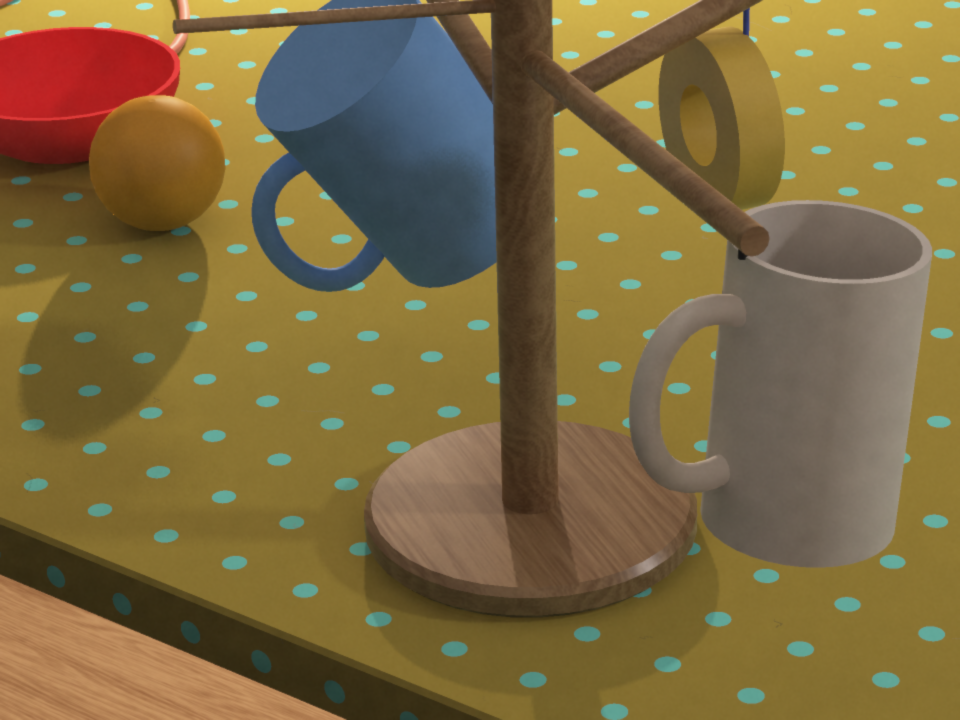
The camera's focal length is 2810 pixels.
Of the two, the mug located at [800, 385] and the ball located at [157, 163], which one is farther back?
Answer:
That would be the ball.
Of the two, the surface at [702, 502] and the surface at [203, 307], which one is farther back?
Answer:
That would be the surface at [203, 307].
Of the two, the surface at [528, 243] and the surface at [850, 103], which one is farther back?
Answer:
That would be the surface at [850, 103].
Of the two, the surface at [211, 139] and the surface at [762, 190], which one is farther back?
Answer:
That would be the surface at [211, 139].
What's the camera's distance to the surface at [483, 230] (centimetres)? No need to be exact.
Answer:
Depth: 116cm.
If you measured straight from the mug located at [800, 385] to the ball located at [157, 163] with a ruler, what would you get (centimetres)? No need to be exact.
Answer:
Just about 53cm.
